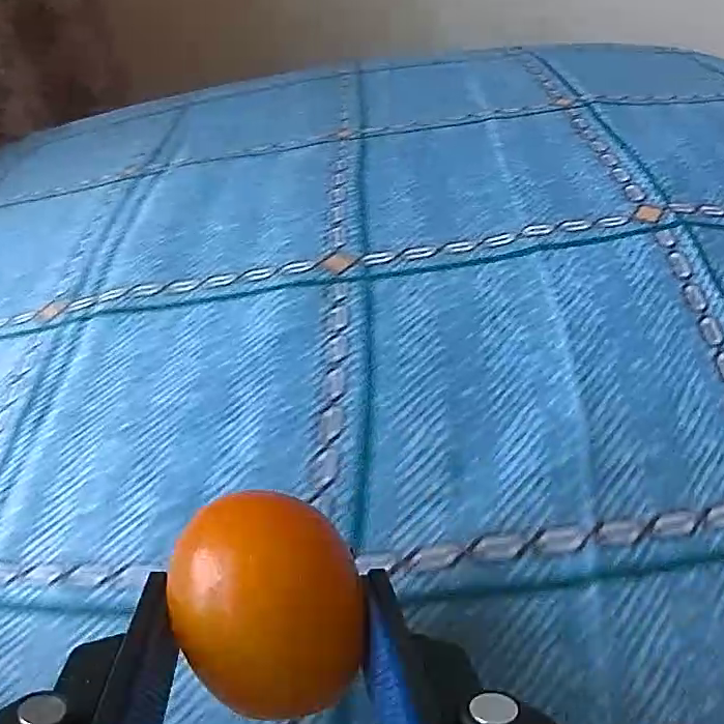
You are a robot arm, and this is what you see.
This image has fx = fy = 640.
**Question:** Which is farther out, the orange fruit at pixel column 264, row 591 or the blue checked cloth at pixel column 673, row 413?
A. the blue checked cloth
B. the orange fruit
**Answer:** A. the blue checked cloth

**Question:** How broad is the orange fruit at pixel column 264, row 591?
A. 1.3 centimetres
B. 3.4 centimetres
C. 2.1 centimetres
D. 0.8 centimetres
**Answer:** B. 3.4 centimetres

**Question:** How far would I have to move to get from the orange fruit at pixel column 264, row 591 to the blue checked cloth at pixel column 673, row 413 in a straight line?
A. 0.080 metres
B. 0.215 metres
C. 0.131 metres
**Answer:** C. 0.131 metres

